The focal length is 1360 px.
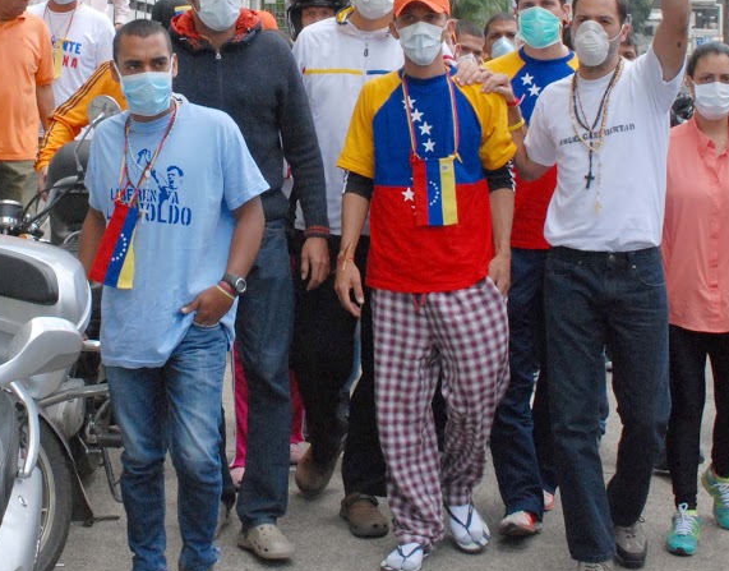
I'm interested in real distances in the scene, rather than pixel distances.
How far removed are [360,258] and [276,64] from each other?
81 centimetres

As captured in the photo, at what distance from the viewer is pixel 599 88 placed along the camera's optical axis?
464 cm

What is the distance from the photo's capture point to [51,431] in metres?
4.34

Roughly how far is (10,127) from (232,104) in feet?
10.1

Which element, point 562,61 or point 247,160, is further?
point 562,61

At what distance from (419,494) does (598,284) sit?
1.00 meters

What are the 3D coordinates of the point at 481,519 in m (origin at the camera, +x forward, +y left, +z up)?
(5.23, -0.45, -0.89)

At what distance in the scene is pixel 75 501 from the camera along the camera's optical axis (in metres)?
4.49

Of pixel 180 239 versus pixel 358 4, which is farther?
pixel 358 4

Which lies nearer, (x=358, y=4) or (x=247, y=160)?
(x=247, y=160)

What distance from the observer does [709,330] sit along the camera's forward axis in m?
5.06

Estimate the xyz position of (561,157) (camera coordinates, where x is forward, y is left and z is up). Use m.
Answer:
(4.70, -0.68, 0.44)

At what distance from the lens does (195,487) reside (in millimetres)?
4186

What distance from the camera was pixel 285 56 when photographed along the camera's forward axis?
16.0ft

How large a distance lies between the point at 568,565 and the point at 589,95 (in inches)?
66.2

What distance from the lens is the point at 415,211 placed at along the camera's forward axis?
470 cm

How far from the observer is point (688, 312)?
509 cm

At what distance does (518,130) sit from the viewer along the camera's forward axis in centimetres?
488

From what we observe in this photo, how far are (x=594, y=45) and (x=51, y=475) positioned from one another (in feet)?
7.44

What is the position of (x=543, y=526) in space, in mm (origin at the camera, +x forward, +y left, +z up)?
(5343, -699, -943)

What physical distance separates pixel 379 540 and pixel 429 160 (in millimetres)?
1468
